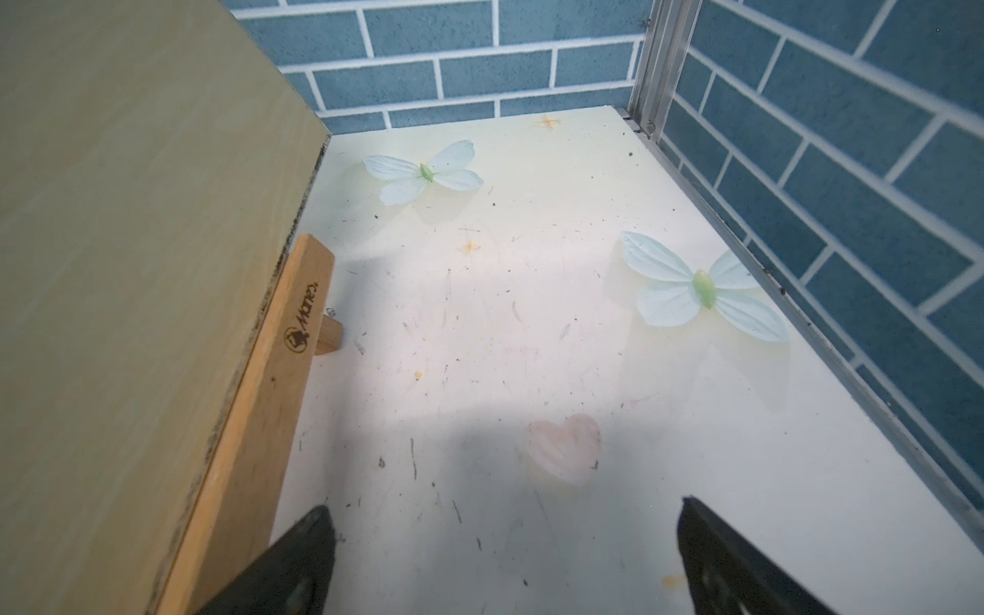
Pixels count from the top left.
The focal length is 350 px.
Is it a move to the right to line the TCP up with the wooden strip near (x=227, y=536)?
no
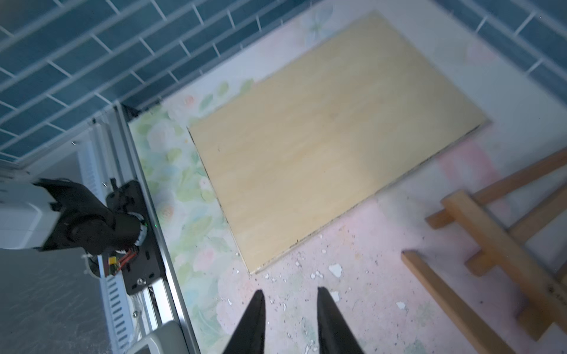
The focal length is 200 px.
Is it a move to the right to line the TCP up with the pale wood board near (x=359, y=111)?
yes
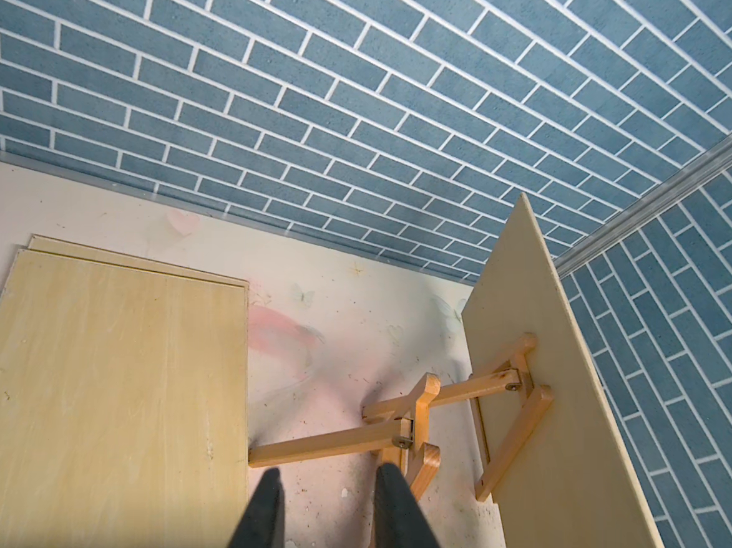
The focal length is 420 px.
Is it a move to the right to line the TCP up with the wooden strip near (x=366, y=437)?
yes
